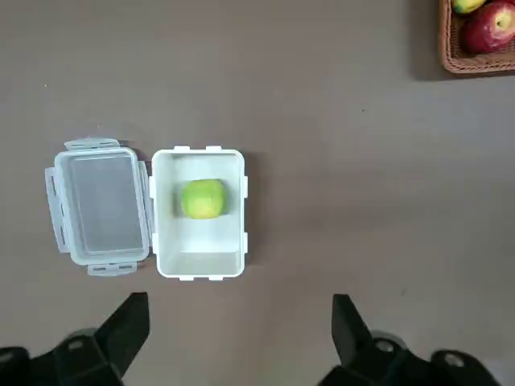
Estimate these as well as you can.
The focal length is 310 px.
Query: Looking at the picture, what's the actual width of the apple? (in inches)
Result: 3.0
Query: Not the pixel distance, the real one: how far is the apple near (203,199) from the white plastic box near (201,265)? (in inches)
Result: 5.4
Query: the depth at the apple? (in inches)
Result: 20.5
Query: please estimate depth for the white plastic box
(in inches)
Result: 22.7
